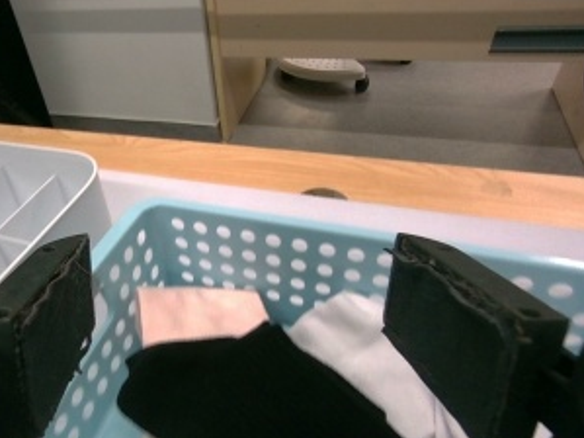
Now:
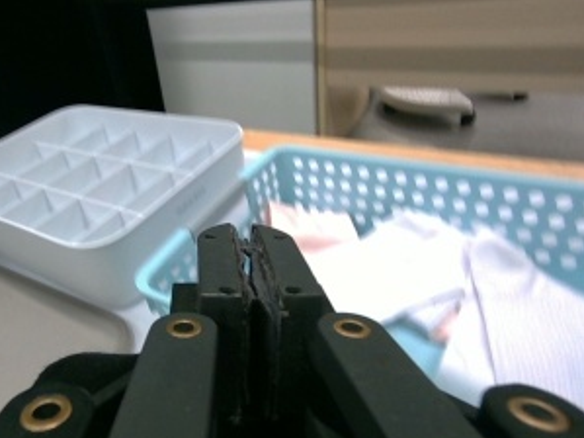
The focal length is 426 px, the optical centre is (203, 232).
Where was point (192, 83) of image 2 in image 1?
[72, 58]
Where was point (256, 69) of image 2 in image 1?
[143, 41]
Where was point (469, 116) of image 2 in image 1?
[363, 81]
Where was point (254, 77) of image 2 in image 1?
[142, 50]
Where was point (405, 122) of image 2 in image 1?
[303, 91]
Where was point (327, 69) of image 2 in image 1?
[220, 39]
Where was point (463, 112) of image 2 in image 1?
[357, 78]
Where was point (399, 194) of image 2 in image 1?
[324, 269]
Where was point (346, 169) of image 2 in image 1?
[245, 232]
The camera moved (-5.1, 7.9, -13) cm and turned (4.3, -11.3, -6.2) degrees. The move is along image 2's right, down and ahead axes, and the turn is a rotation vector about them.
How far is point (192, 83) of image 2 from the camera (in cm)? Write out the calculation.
Match in image 1: (72, 58)
Lens distortion: small
Corrected for the turn = (72, 58) rotated by (-4.3, 11.3, 6.2) degrees = (178, 92)
Shift in x = 178 − 192 = -14 px
Pixels from centre = 178 − 203 = -25 px
Depth = (focal length × move right − pixels from centre × move ahead) / shift = (426 × (-5.1) − (-25) × (-13)) / (-14) = (-2172.6 − 325) / (-14) = -2497.6 / (-14) = 178.4 cm
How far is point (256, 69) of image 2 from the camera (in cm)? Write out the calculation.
Match in image 1: (143, 41)
Lens distortion: small
Corrected for the turn = (143, 41) rotated by (-4.3, 11.3, 6.2) degrees = (246, 78)
Shift in x = 246 − 256 = -10 px
Pixels from centre = 246 − 203 = 43 px
Depth = (focal length × move right − pixels from centre × move ahead) / shift = (426 × (-5.1) − 43 × (-13)) / (-10) = (-2172.6 − (-559)) / (-10) = -1613.6 / (-10) = 161.4 cm
